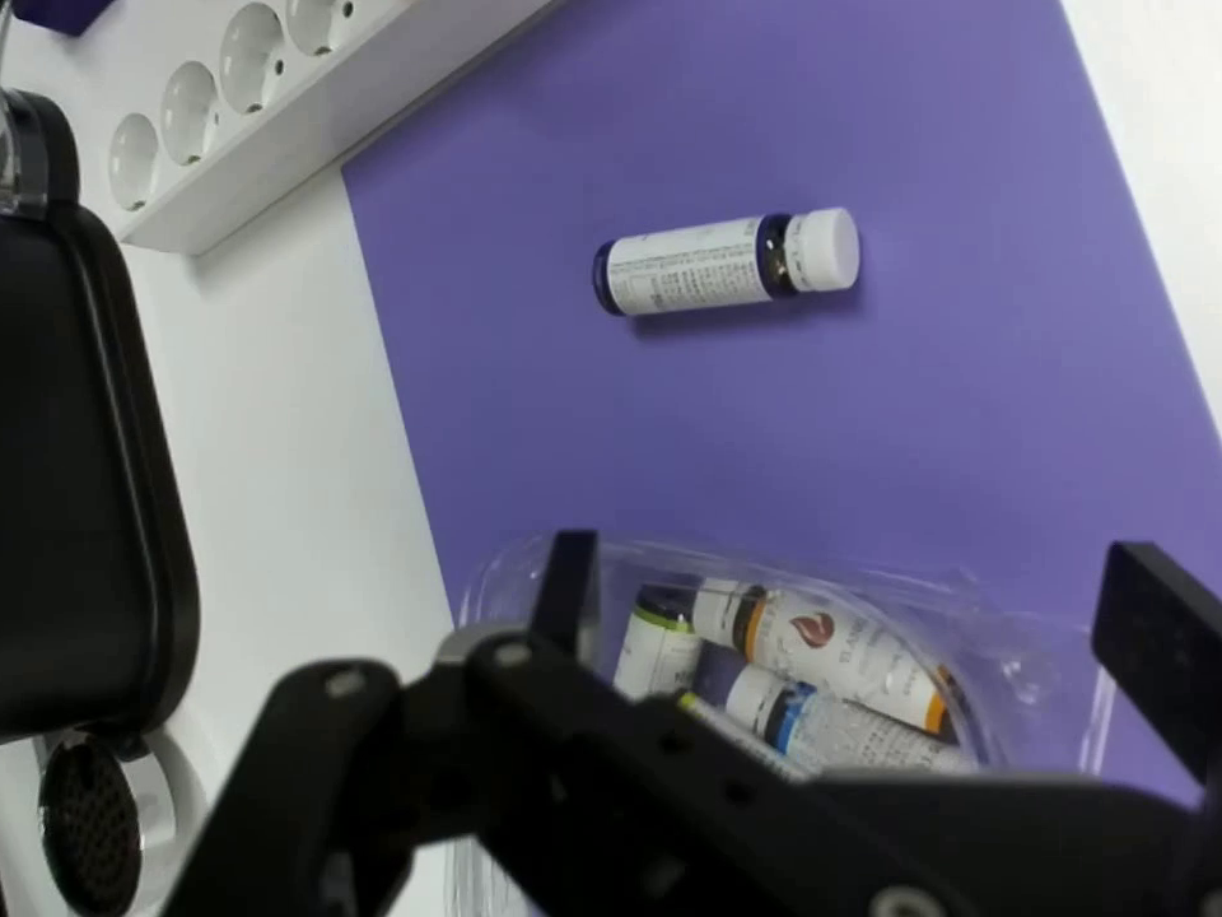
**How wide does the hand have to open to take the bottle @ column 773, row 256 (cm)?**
2.3cm

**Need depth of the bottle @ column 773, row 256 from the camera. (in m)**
0.256m

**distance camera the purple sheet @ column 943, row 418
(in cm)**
25.7cm

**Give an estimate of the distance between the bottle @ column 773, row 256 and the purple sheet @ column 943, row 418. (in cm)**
6.5cm

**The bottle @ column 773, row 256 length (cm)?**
8.1cm

